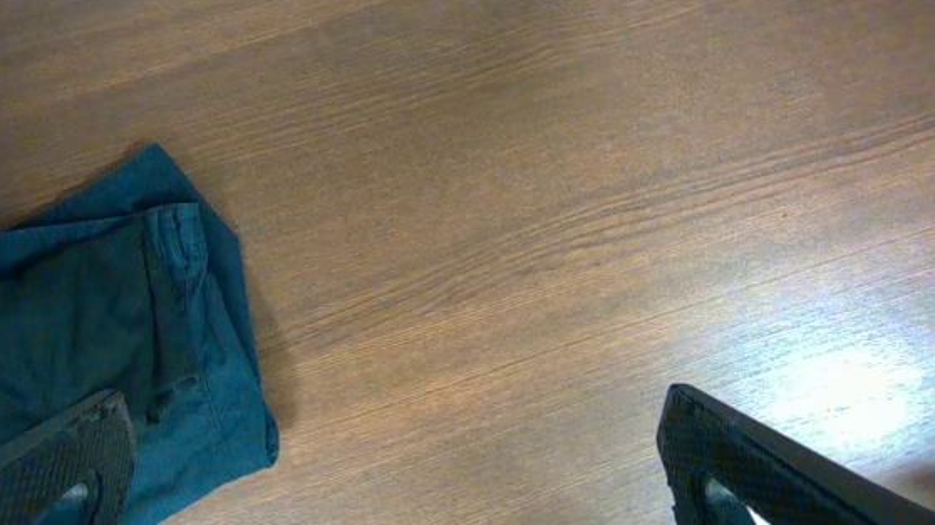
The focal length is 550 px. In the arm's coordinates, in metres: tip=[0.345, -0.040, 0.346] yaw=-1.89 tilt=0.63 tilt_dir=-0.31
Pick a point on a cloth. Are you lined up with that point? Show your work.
Cloth: pixel (210, 440)
Spot straight below the gripper: (401, 342)
Error right in the picture ≈ -0.139 m
Error up in the picture ≈ -0.071 m
Picture right, in the arm's axes = (cos(yaw), sin(yaw)) = (cos(-1.89), sin(-1.89)) = (-0.314, -0.949)
Picture up, in the arm's axes = (-sin(yaw), cos(yaw)) = (0.949, -0.314)
Move = error right · picture right + error up · picture up = -0.139 · (-0.314, -0.949) + (-0.071) · (0.949, -0.314) = (-0.024, 0.154) m
New position = tip + move = (0.345, -0.040) + (-0.024, 0.154) = (0.321, 0.114) m
Length of the move = √((-0.024)² + 0.154²) = 0.156 m
Lined up (within 0.02 m)? 0.156 ≥ 0.02, so no
